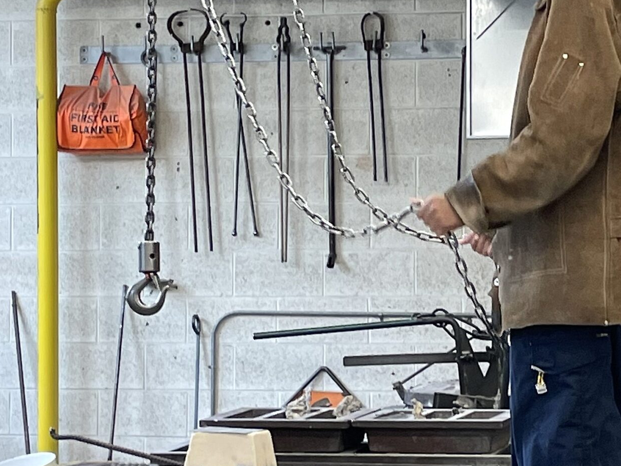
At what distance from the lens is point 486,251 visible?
102 inches

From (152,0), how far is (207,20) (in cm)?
315

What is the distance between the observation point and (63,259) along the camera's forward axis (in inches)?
274

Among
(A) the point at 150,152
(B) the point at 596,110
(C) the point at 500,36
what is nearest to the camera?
(B) the point at 596,110

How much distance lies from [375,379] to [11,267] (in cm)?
180

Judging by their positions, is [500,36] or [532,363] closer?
[532,363]

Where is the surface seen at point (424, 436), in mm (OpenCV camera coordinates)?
(314, 561, 4042)

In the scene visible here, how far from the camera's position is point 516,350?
243 centimetres

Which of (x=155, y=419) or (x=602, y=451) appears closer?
(x=602, y=451)

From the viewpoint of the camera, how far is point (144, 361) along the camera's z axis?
22.5 ft

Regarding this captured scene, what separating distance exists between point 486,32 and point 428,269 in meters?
1.12

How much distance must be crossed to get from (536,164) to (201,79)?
4606 mm

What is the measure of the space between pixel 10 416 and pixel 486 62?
277 centimetres

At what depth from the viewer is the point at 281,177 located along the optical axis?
11.2ft

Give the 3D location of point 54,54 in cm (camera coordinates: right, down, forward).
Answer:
(-117, -82, 690)

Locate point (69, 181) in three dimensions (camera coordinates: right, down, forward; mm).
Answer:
(-1121, -238, 6983)

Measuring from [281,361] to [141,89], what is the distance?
1419 mm

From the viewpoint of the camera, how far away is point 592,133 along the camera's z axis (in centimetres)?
228

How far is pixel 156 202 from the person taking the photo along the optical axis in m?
6.86

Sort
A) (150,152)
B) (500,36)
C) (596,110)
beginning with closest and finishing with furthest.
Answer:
(596,110) → (150,152) → (500,36)

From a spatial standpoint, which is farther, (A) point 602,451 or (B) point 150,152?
(B) point 150,152

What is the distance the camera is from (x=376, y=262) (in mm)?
6651

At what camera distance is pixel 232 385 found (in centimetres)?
674
